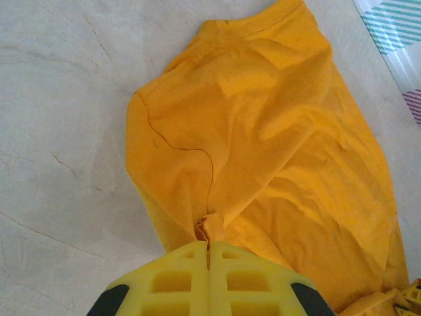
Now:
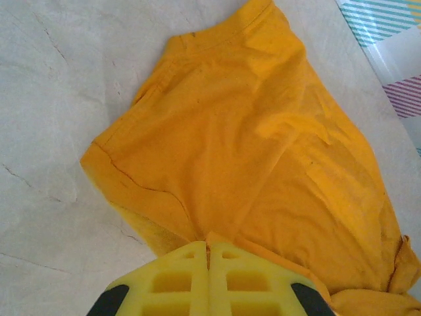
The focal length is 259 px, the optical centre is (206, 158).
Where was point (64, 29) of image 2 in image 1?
[109, 29]
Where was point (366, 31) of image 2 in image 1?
[387, 39]
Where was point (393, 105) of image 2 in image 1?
[412, 112]
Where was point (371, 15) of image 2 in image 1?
[392, 23]
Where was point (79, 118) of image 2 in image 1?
[120, 113]
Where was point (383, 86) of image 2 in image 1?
[402, 93]
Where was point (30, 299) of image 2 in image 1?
[71, 281]
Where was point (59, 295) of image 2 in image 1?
[97, 279]
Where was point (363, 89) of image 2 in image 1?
[383, 95]
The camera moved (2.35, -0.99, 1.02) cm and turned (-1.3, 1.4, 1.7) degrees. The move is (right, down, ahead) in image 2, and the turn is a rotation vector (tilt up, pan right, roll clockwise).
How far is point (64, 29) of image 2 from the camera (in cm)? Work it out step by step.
Match in image 1: (109, 29)
Lens distortion: small
With the camera's turn undone = (109, 29) rotated by (1.3, -1.4, -1.7) degrees = (97, 23)
Shift in x = 97 - 64 = 33 px
Pixels from centre = 97 - 206 = -109 px
Depth = (focal length * move right - pixels from centre * move ahead) / shift = (259 * 2.35 - (-109) * 1.02) / 33 = (608.65 - (-111.18)) / 33 = 719.83 / 33 = 21.8 cm
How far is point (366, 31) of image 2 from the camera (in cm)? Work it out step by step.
Match in image 1: (387, 39)
Lens distortion: small
With the camera's turn undone = (387, 39) rotated by (1.3, -1.4, -1.7) degrees = (376, 29)
Shift in x = 376 - 366 = 10 px
Pixels from centre = 376 - 206 = 170 px
Depth = (focal length * move right - pixels from centre * move ahead) / shift = (259 * 2.35 - 170 * 1.02) / 10 = (608.65 - 173.4) / 10 = 435.25 / 10 = 43.5 cm
